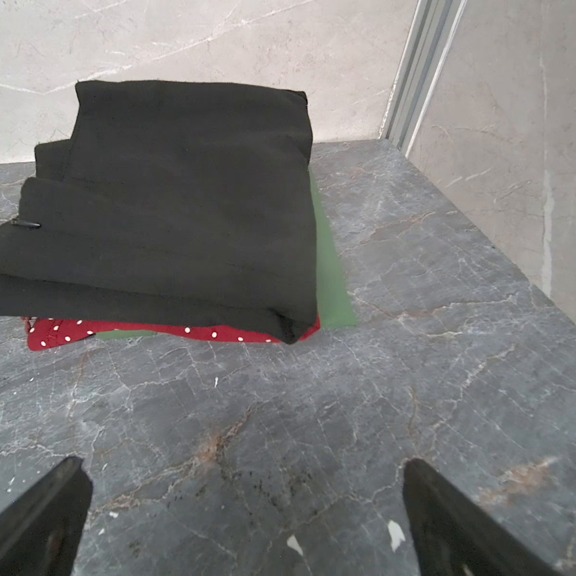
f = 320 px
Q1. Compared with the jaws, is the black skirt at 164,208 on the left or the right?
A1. Left.

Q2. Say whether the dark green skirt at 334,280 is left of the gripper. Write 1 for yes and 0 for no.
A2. 0

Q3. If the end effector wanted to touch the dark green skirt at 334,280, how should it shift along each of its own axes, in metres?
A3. Right: 0.07 metres, then down: 0.02 metres, then forward: 0.17 metres.

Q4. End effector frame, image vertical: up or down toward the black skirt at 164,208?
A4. Up.

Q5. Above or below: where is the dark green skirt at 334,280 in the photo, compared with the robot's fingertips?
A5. Above.

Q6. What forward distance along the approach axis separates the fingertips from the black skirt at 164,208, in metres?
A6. 0.14 metres.

